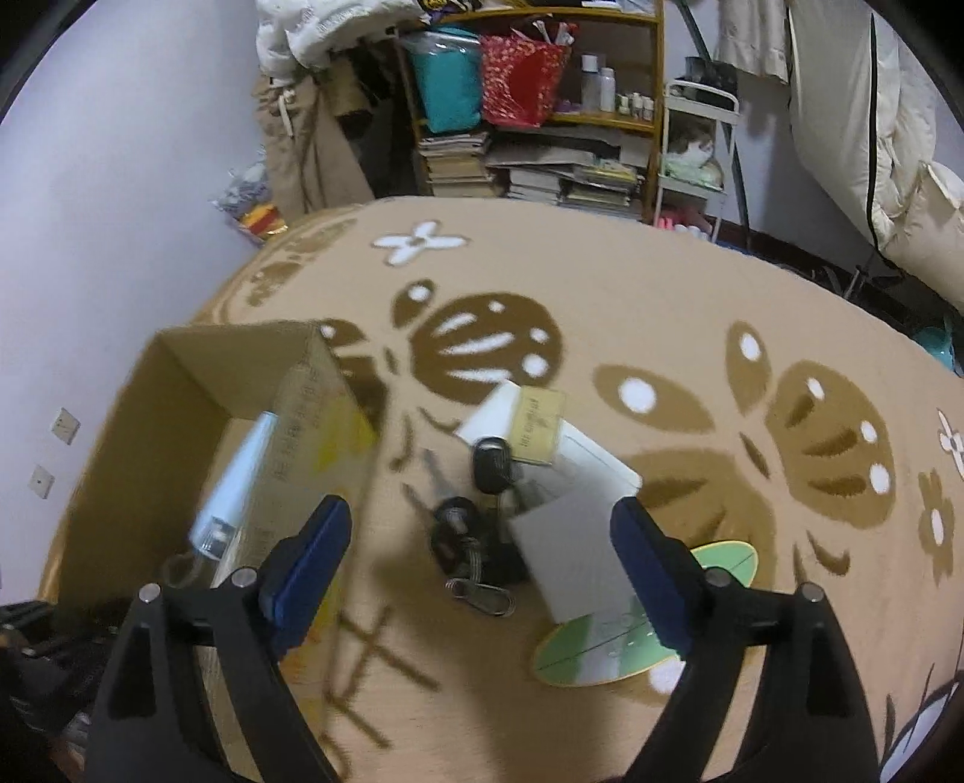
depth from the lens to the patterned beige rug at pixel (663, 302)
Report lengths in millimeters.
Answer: Around 289mm.
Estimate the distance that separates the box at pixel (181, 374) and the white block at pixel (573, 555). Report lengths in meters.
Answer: I'd say 0.27m.
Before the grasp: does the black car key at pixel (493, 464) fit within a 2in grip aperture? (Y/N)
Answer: Y
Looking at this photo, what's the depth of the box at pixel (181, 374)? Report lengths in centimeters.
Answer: It's about 20cm away.
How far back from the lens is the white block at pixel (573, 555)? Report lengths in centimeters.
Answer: Around 16cm.
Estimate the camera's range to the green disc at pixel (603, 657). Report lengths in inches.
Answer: Close to 6in.
